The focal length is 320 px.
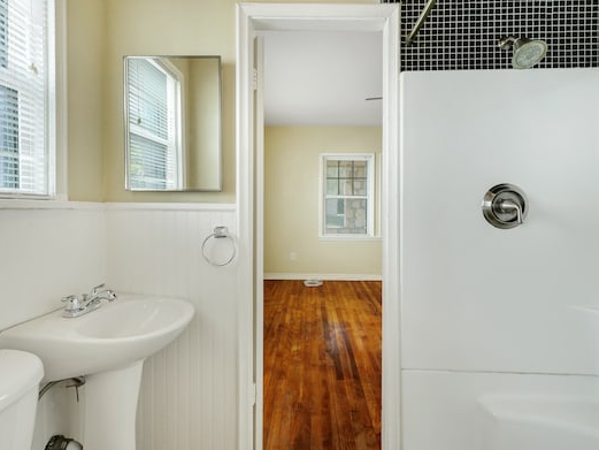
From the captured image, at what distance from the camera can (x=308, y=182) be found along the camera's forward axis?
17.3 ft

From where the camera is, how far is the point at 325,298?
4.26 metres

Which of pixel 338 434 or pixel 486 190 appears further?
pixel 338 434

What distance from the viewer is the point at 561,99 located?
3.99 feet

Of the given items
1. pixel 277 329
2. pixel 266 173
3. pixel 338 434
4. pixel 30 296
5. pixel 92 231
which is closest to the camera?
pixel 30 296

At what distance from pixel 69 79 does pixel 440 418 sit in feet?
6.58

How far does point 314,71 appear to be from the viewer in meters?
3.10

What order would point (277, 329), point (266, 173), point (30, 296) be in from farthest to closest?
point (266, 173), point (277, 329), point (30, 296)

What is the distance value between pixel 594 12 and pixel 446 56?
60cm

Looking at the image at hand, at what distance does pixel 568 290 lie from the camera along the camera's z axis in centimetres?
124

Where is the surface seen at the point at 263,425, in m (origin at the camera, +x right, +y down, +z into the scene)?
(-0.19, 1.08, 1.76)

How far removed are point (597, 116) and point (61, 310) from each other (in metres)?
2.16

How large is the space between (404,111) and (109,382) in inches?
58.5

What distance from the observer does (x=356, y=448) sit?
1.60 m

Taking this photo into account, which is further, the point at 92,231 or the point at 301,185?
the point at 301,185

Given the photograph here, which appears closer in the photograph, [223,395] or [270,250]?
[223,395]

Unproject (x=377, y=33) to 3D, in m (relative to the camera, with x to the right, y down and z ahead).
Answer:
(0.59, -1.43, 2.34)

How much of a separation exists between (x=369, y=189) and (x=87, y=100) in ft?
15.0

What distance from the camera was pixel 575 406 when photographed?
1.20m

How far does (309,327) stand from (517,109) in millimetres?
2564

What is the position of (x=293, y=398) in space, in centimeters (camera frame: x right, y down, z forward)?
(-4, 107, 199)

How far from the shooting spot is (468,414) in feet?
4.22

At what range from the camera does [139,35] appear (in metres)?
1.42
